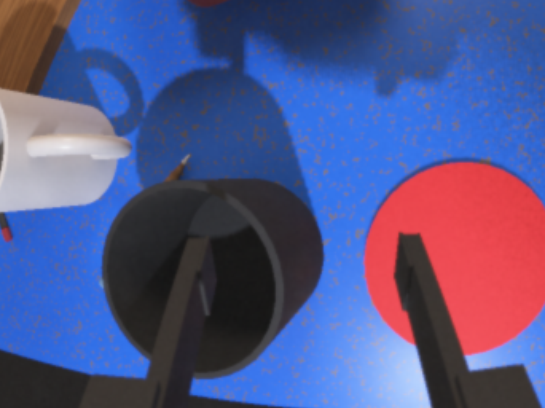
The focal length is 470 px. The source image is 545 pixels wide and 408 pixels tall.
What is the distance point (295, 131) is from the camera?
0.248 metres

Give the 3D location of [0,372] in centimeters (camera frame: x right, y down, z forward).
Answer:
(-94.3, 58.6, 136.7)

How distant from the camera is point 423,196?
0.227 m

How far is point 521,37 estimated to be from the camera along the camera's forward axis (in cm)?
20.9

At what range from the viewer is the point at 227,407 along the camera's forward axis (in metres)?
1.113

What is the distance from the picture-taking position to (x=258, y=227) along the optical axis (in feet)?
0.563

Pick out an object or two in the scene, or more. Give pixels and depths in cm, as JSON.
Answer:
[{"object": "coaster", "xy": [469, 251], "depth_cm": 22.1}, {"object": "mug", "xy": [23, 166], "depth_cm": 20.5}]

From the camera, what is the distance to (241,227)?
256 millimetres

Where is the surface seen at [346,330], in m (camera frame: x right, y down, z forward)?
(0.040, 0.069, 0.246)

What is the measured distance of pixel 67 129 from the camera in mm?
237

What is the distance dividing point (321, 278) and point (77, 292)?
168 millimetres

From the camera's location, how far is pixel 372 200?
0.782 ft
